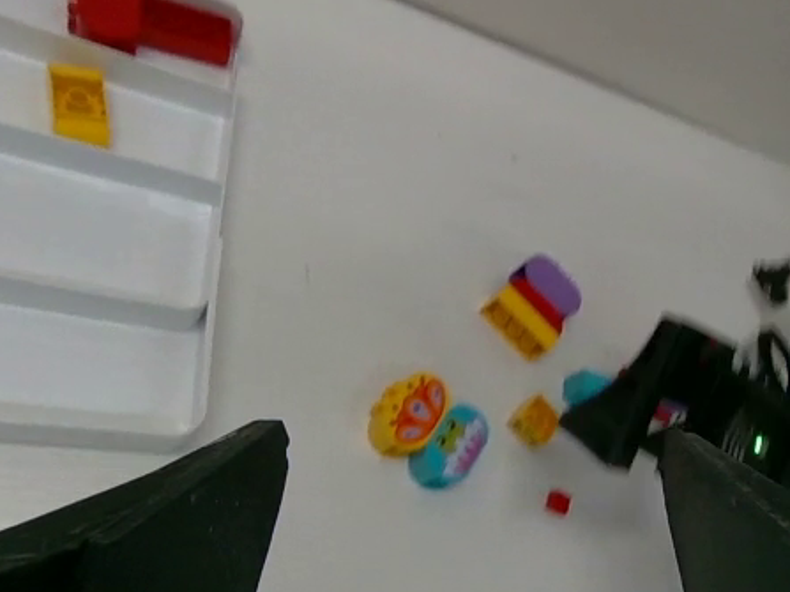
Should the operator aim the camera further left or right to push the red lego near (559,499) out of the frame sooner?
left
Sorting detections by x descending, would the red lego near (559,499) come after or before an object sitting exactly at the image centre?
before
Suppose a robot must pull the white tray near (76,251), not push it, so it lines up with the image centre. Which side of the white tray near (76,251) should the gripper hold, left or right?
right
